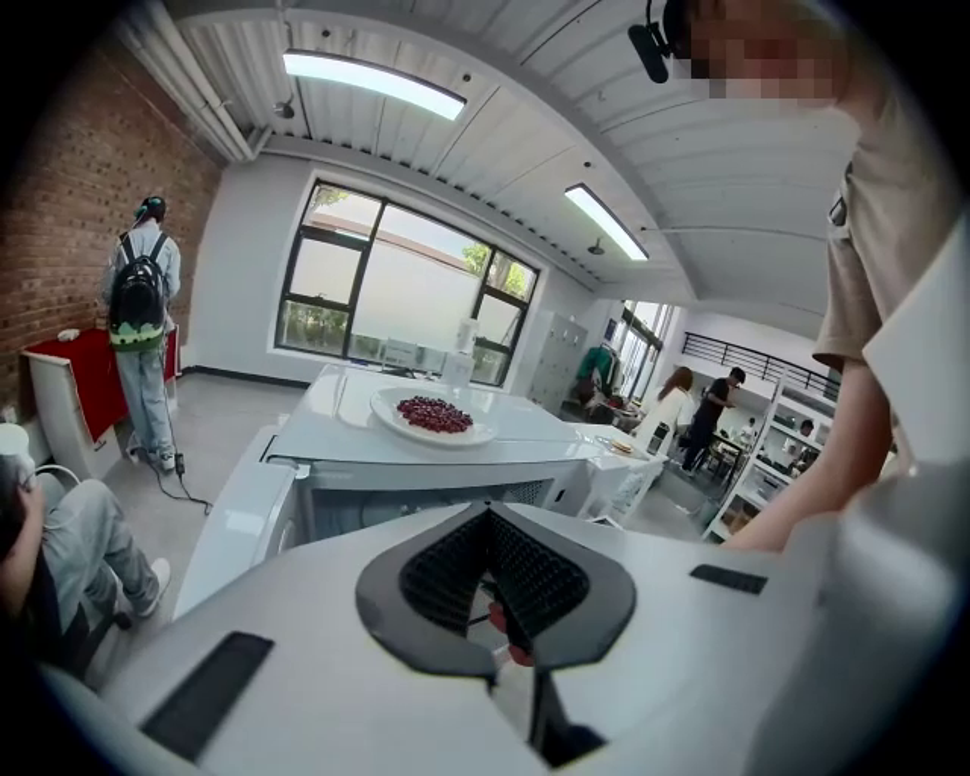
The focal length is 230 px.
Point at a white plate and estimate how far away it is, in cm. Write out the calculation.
Pixel: (385, 402)
Endpoints: (369, 403), (495, 431)
Span in the image = √((495 − 369)² + (431 − 403)²) = 129 px
Real span ≈ 14.9 cm
Distance = focal length × real span / span in the image = 230 × 14.9 / 129 = 26.6 cm
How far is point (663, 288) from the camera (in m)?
2.819
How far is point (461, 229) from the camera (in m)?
2.903
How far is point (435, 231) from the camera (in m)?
2.821
